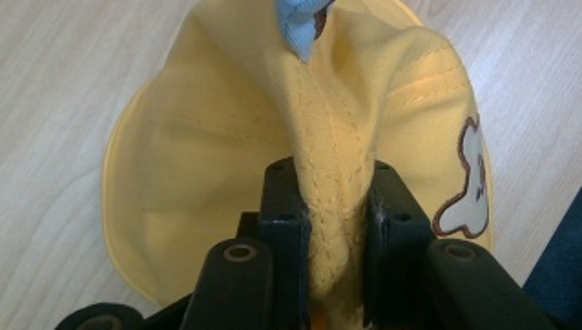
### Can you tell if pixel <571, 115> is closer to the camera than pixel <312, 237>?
no

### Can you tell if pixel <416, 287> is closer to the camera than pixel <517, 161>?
yes

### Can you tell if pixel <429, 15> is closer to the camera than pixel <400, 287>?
no

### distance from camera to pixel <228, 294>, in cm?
Pixel <228, 294> sits about 6.2 centimetres away.

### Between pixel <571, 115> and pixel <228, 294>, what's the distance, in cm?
It comes to 24.7 centimetres.

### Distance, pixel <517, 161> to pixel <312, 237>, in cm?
Around 19.1 centimetres, point to point.

